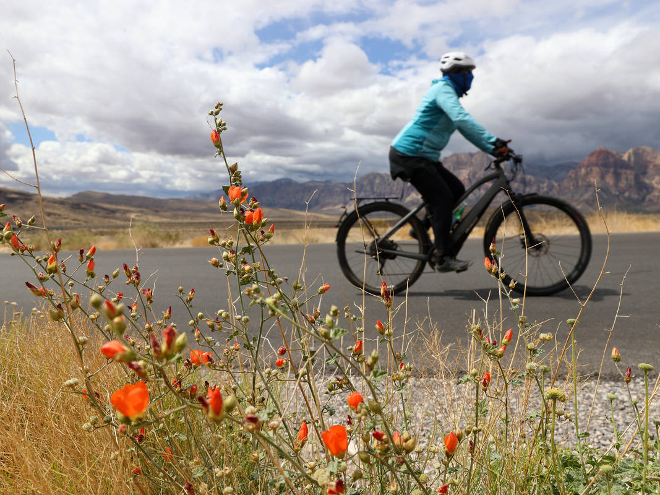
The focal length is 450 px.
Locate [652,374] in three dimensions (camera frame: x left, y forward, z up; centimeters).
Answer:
(-194, 267, -76)

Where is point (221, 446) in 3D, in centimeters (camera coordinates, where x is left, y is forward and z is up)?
(34, 142, -62)

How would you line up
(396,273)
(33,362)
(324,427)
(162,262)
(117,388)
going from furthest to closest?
(162,262) > (396,273) > (33,362) > (117,388) > (324,427)

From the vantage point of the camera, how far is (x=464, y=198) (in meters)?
4.88

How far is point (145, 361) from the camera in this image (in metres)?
0.81

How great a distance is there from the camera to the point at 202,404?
2.15 feet

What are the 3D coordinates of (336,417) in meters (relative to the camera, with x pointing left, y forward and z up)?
(-0.03, 2.23, -0.84)

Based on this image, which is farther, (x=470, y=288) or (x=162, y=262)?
(x=162, y=262)

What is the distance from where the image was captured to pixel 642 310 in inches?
167

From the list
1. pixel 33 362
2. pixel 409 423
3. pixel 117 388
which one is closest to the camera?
pixel 409 423

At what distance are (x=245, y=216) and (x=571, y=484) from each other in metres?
1.14

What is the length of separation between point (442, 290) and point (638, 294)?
211 cm

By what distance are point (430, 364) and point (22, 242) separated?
2203mm

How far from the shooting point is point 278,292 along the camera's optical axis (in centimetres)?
109

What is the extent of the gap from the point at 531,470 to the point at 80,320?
239cm

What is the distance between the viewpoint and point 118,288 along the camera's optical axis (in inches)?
236

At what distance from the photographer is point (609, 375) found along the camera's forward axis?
2.62m

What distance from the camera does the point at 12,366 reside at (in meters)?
2.24

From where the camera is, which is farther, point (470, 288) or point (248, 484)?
point (470, 288)

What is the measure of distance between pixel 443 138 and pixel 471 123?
1.37 feet

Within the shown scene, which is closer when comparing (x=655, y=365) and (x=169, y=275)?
(x=655, y=365)

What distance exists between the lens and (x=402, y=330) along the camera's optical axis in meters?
3.63

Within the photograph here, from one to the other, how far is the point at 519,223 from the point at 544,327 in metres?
2.35
